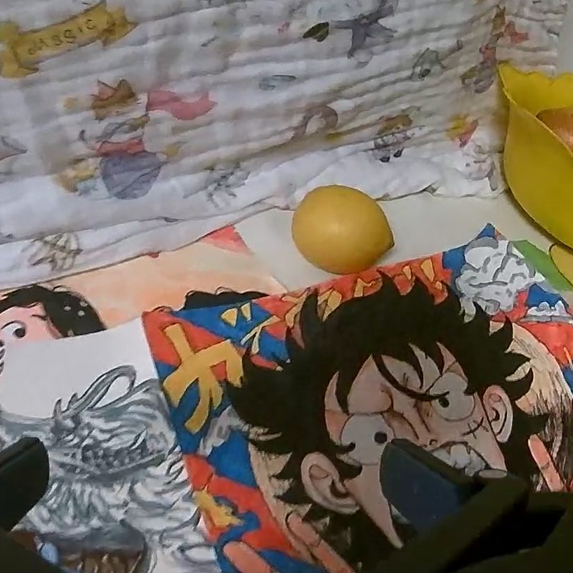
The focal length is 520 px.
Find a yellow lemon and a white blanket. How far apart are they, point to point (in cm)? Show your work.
Yellow lemon: pixel (340, 230), depth ≈ 30.5 cm
White blanket: pixel (32, 53), depth ≈ 22.3 cm
Offset across the image ≈ 18.4 cm
Depth offset = 30.5 − 22.3 = 8.2 cm
Straight-line distance = √(offset across the image² + depth offset²) = √(18.4² + 8.2²) = 20.1 cm
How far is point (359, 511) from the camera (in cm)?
22.8
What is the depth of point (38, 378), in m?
0.269
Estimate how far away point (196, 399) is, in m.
0.261
